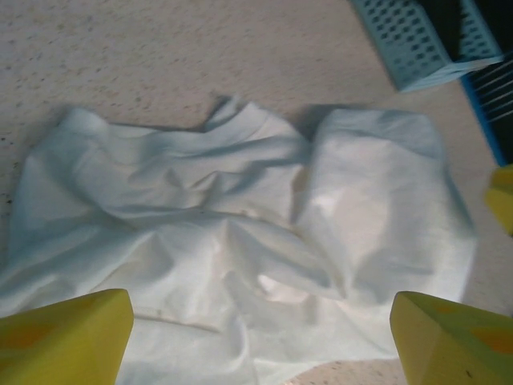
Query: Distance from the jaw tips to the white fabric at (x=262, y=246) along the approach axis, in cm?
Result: ~11.9 cm.
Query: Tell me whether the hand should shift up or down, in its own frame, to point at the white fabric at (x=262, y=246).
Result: Down.
